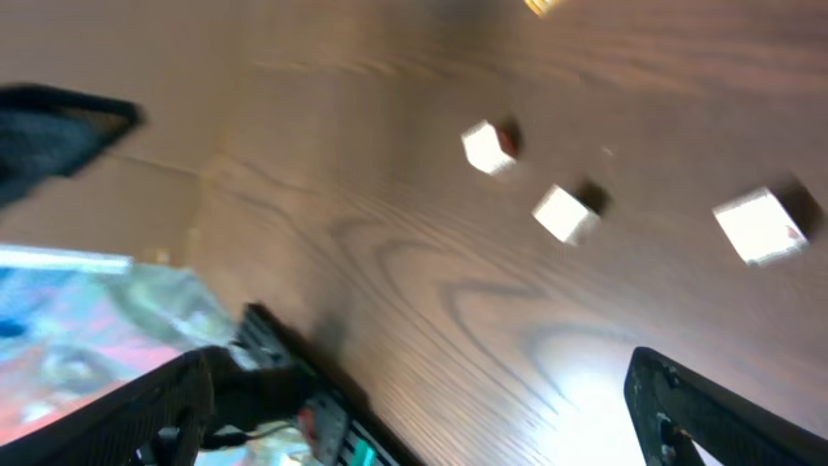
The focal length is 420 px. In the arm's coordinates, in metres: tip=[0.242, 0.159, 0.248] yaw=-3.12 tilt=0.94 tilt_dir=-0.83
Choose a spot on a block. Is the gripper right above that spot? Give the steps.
Block: pixel (487, 140)
Spot straight below the gripper: (668, 345)
Offset right in the picture ~ -0.117 m
Offset up in the picture ~ 0.176 m
Picture right, in the arm's axes = (cos(yaw), sin(yaw)) = (cos(-3.12), sin(-3.12)) = (-1.000, -0.022)
Picture up, in the arm's axes = (-sin(yaw), cos(yaw)) = (0.022, -1.000)
Move = offset right * picture right + offset up * picture up = -0.117 * (-1.000, -0.022) + 0.176 * (0.022, -1.000) = (0.121, -0.173) m
Target = tip + move = (0.242, 0.159) + (0.121, -0.173) = (0.363, -0.014) m
Length of the move = sqrt(0.121**2 + (-0.173)**2) = 0.211 m
Lined up (within 0.02 m)? 0.211 >= 0.02, so no
